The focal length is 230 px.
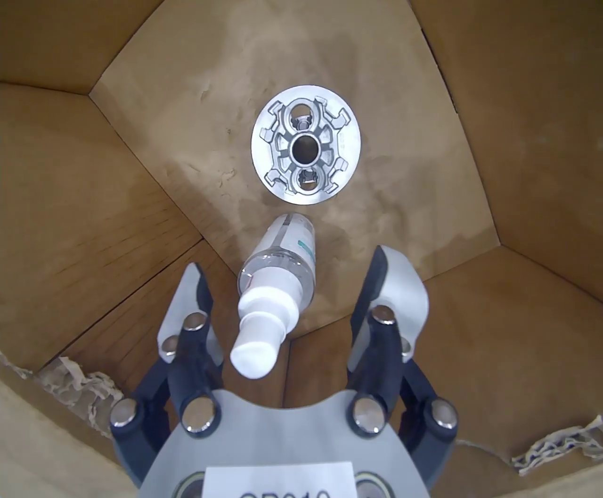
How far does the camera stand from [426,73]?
5.62 inches

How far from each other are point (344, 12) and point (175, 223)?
0.634 ft

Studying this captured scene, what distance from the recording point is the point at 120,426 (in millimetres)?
62

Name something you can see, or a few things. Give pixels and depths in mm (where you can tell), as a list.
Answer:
- round metal flange (305, 143): 158 mm
- clear spray bottle (277, 269)
- box (70, 187): 126 mm

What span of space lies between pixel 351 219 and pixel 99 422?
7.47 inches

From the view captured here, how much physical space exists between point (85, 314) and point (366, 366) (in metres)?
0.125

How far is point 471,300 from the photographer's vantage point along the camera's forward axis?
0.162 metres

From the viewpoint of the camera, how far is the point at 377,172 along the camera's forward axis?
0.173m

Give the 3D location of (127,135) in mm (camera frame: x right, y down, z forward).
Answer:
(-135, -90, 177)

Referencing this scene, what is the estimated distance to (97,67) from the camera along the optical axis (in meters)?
0.153

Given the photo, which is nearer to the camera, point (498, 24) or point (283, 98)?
point (498, 24)

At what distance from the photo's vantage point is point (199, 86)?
0.159 m

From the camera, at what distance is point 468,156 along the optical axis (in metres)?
0.159

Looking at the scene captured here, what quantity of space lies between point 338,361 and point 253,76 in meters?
0.230

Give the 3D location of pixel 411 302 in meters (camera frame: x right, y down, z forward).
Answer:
(0.044, 0.021, 0.084)

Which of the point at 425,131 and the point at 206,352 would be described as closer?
the point at 206,352

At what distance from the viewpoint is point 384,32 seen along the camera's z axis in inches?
5.36
